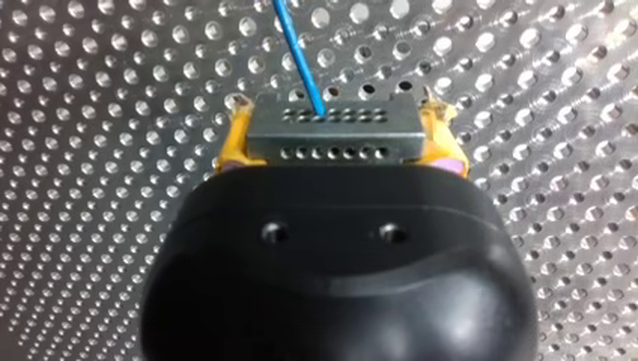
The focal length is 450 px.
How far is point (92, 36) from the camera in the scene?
26.4 cm

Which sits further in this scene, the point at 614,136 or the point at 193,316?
the point at 614,136

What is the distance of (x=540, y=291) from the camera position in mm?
298

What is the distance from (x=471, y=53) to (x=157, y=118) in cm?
18.9

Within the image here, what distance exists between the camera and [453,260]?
0.241ft

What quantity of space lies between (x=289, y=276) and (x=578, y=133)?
221 millimetres

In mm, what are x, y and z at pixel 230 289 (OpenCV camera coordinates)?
(-14, 17, 72)

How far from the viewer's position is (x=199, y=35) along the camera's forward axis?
25.0 cm

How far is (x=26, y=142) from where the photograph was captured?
1.048 feet

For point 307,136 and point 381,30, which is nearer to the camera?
point 307,136

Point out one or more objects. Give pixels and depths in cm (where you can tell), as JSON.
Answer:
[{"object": "perforated table", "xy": [91, 151], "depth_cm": 30.9}, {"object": "grey connector", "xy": [336, 139], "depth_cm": 11.9}, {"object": "blue cable", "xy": [301, 60]}]

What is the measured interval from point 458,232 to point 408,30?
172mm

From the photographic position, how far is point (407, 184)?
89mm

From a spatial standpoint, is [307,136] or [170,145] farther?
[170,145]

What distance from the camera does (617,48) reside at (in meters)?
0.212

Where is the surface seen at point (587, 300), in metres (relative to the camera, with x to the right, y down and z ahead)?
(0.174, 0.074, 0.292)

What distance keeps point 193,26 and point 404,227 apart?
0.692 ft

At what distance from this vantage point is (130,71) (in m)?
0.273
